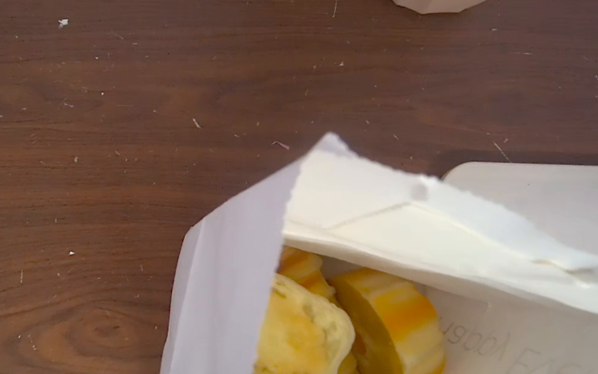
(1) What's the camera's distance to point (91, 58)? Measure in metres. Return JSON.
Solution: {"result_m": 0.31}
(2) I need to know which of point (193, 190) and point (551, 103) is farther from the camera. Return JSON.
Solution: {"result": "point (551, 103)"}
(3) Give me the range from the camera to point (59, 88). Measure in metres. Return JSON.
Solution: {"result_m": 0.30}
(4) Need depth of point (329, 373) from the camera. Measure in metres. Return JSON.
Solution: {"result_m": 0.23}
